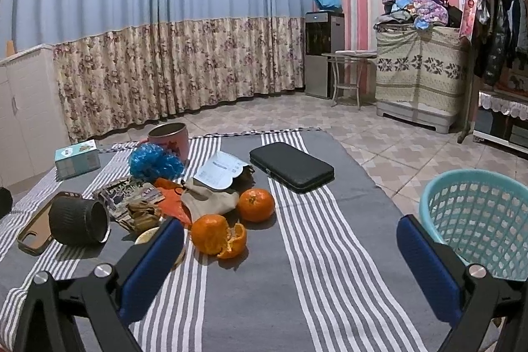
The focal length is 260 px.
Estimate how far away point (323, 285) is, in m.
0.222
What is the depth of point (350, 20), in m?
2.758
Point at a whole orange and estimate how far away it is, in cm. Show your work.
Location: (254, 203)
Edge pixels: (236, 207), (275, 203)
Apparent size = √((275 − 236)² + (207 − 203)²) = 39 px
Real size ≈ 5.0 cm
Depth = focal length × real size ÷ apparent size = 260 × 5.0 ÷ 39 = 33.3 cm
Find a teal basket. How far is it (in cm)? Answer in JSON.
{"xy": [493, 218], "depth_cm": 34.6}
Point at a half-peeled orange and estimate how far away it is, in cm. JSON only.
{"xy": [216, 235], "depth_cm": 25.8}
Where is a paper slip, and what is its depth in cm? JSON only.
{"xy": [222, 172], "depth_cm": 36.0}
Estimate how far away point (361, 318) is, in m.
0.181
